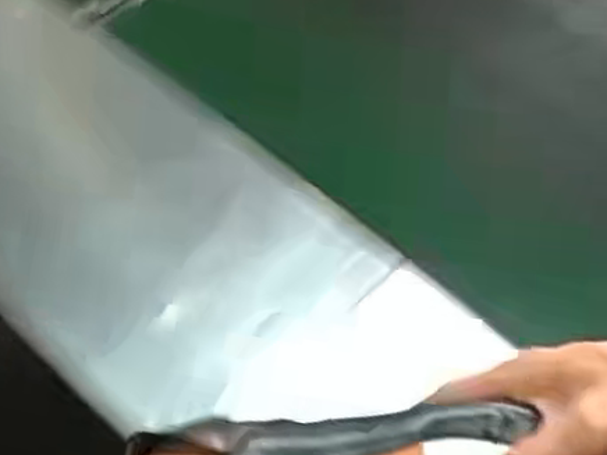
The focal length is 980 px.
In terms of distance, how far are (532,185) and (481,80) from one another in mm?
179

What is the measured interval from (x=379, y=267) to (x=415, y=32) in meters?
0.521

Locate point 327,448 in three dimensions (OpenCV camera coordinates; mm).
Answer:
(11, 101, 448)

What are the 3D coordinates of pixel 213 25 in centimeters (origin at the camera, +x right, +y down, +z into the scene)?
(-10.7, -24.5, 121.8)

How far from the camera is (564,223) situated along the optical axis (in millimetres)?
1336

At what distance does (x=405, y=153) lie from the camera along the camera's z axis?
1.329 metres

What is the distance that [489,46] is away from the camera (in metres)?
1.189

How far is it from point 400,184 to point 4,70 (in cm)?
59.2

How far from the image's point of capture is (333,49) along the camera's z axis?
1.238 meters

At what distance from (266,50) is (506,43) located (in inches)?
11.64

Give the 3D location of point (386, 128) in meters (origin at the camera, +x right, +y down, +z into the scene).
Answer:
(0.112, -0.131, 1.310)

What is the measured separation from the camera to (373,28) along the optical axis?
121.0 cm

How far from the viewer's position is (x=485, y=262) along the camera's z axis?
1.395 m

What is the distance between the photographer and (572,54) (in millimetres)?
1152

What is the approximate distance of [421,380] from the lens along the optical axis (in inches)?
28.91

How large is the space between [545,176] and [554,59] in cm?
19.1

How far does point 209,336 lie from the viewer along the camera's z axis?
752 mm
